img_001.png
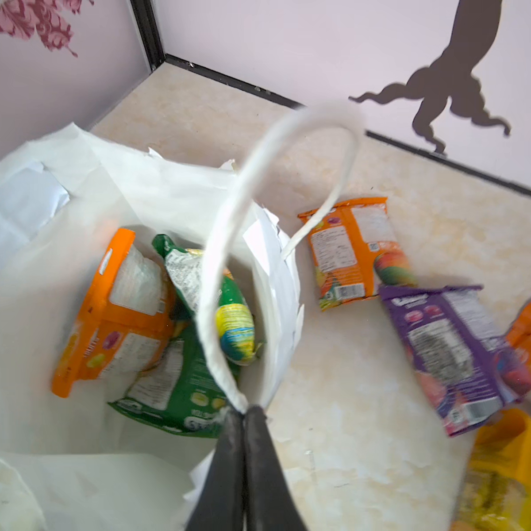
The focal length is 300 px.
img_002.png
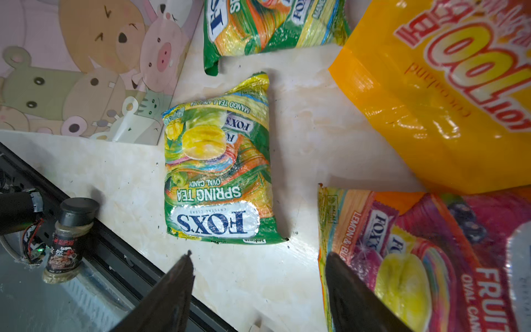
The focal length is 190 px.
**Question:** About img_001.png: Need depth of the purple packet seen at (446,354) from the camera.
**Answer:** 322 millimeters, roughly.

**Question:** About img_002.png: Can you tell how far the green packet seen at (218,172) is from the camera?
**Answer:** Approximately 171 millimeters.

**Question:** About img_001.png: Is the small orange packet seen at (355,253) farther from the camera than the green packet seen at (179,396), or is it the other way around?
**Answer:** The more distant is the small orange packet.

